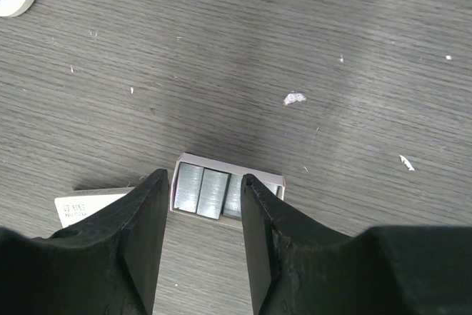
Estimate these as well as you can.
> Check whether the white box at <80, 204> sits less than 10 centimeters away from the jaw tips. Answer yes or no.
Yes.
